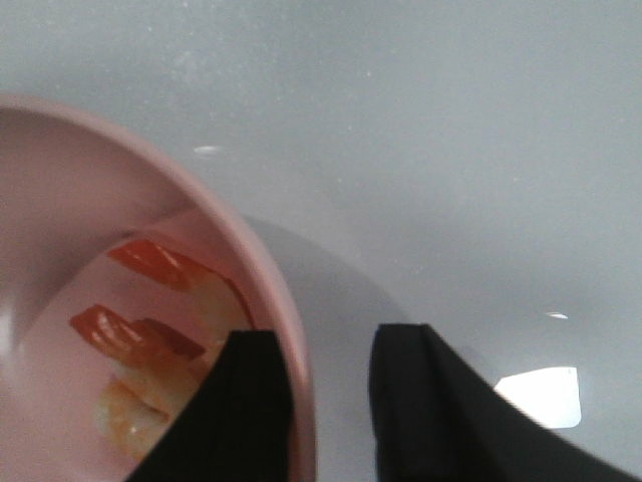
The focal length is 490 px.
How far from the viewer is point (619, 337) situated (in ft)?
0.45

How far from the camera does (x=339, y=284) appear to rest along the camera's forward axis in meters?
0.15

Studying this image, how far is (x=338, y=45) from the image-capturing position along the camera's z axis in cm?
14.7

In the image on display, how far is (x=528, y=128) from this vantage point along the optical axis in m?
0.14

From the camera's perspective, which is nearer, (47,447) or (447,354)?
(447,354)

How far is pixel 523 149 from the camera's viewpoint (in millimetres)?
140

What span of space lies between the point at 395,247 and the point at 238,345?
6.3cm

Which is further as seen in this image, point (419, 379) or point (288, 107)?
point (288, 107)

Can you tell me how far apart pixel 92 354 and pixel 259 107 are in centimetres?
8.8

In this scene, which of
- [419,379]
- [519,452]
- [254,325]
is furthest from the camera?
[254,325]

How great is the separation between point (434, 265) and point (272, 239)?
0.05 meters

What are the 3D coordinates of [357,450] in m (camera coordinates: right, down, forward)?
(0.012, 0.068, 0.152)

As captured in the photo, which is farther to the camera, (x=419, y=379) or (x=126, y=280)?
(x=126, y=280)

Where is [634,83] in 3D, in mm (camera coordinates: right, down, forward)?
(86, -39, 135)

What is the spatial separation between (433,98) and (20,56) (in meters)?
0.13

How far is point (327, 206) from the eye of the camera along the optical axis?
0.15 metres

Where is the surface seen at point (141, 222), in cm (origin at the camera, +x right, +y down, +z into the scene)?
(-5.2, -0.2, 14.5)

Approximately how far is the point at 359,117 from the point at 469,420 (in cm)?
9.6

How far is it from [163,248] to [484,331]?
97 mm

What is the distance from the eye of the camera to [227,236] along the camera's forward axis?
0.14m

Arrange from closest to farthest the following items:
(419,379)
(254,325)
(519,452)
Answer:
(519,452), (419,379), (254,325)

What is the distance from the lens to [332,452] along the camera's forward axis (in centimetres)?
15.4

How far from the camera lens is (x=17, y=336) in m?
0.15
